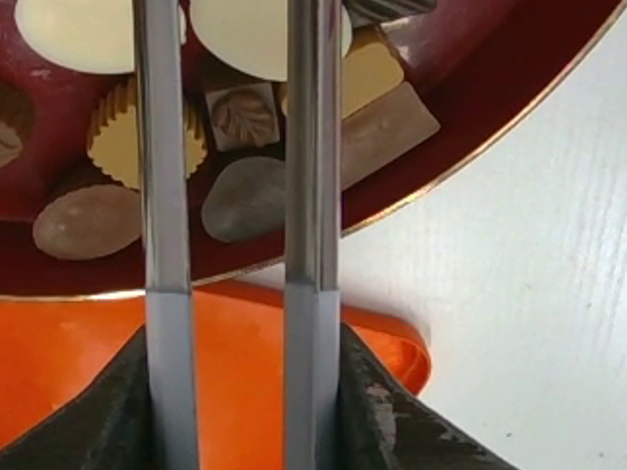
distance from camera to the surface at [321, 358]?
(A) 107 mm
(B) 69 mm
Answer: A
From where this photo was taken, how far away is the surface at [39, 397]?
(A) 308 mm
(B) 549 mm
Answer: A
Give me the direct distance from the surface at [16, 313] to the surface at [622, 4].
(A) 107 mm
(B) 205 mm
Answer: B
